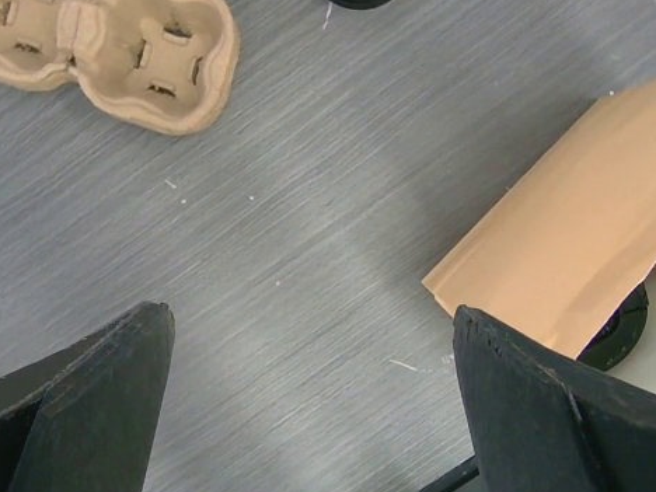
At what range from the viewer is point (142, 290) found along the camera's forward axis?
0.454 metres

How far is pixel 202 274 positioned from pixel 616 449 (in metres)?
0.409

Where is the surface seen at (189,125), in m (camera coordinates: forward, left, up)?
(0.382, 0.096, 0.084)

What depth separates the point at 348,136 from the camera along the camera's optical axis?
0.447 m

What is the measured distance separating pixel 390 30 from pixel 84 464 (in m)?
0.418

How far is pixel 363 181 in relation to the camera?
0.450 m

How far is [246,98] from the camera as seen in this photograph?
44.3 centimetres

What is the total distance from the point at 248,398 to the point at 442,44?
0.332 m

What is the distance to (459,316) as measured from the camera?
14.6 cm

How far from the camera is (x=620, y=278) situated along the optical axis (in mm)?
207

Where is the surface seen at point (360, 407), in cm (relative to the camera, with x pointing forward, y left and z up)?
(46.5, -2.8, -13.6)

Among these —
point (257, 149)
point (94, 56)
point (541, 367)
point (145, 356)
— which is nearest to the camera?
point (541, 367)

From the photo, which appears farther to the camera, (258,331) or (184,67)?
(258,331)

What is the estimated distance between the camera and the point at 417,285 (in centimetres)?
45.8

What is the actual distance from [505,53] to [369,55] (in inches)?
4.34

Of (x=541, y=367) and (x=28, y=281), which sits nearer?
(x=541, y=367)

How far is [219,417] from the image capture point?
0.463m

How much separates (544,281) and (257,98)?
0.280m

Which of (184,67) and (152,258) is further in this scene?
(152,258)

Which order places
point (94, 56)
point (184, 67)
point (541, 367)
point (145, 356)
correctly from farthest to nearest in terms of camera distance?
point (184, 67) → point (94, 56) → point (145, 356) → point (541, 367)

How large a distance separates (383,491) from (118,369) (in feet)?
1.371

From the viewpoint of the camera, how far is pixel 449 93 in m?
0.446

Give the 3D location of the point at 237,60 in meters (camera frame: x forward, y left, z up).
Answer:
(0.399, 0.066, 0.135)
